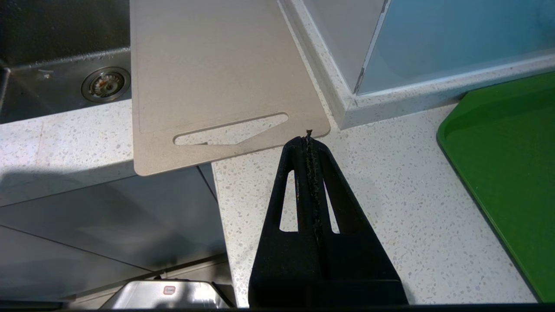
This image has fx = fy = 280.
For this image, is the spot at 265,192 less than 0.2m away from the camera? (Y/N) N
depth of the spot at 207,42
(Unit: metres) Somewhere near 0.430m.
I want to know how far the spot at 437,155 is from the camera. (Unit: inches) Maybe 13.4in.
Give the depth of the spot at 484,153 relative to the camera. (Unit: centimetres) Close to 34.1cm.
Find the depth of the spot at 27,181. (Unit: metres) Looks like 0.335m.
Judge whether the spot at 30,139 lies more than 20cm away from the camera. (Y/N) Y
